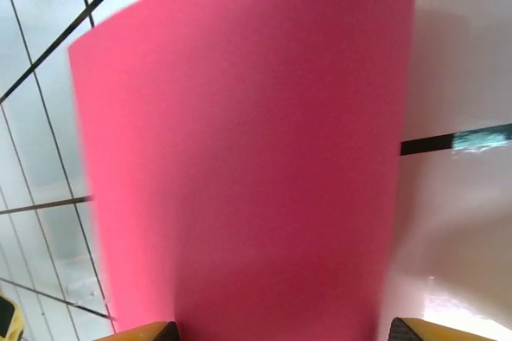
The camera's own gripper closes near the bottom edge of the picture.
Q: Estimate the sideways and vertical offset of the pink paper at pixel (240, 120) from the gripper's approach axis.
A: 1.1 cm to the left / 5.4 cm up
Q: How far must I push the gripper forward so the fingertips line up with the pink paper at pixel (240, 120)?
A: 1.9 cm
